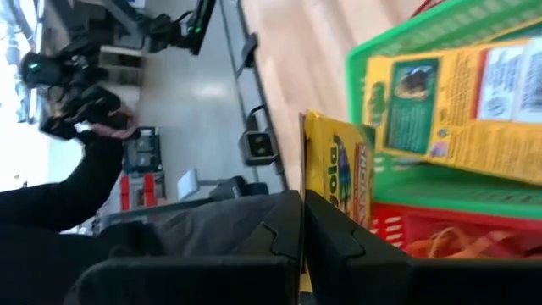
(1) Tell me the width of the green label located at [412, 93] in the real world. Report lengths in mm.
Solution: It's about 28 millimetres across.
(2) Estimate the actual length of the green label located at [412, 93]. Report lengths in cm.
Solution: Estimated 5.8 centimetres.
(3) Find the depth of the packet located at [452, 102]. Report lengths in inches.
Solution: 6.1 inches from the camera.
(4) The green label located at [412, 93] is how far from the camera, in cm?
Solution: Around 17.4 centimetres.
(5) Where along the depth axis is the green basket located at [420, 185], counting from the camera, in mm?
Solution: 186 millimetres.
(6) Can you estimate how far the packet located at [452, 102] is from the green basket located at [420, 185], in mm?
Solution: My estimate is 59 millimetres.
